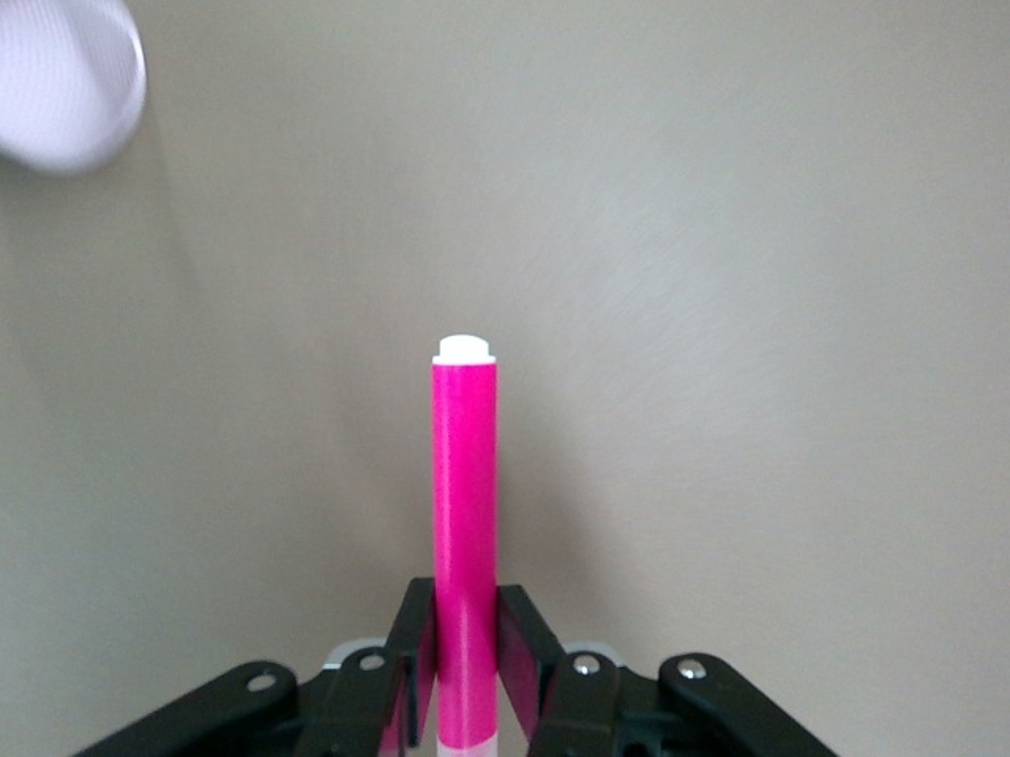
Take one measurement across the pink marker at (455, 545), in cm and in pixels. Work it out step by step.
True span ≈ 1.4 cm
Opposite edges: (434, 545), (494, 545)
Apparent span = 494 - 434 = 60 px
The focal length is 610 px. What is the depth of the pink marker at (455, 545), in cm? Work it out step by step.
Distance from the camera = focal length * true span / apparent span = 610 * 1.4 / 60 = 14.2 cm
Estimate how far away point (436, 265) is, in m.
0.256
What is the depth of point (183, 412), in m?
0.268
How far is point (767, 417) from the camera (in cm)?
24.4
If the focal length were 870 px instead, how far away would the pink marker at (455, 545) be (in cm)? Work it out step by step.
Distance from the camera = focal length * true span / apparent span = 870 * 1.4 / 60 = 20.3 cm
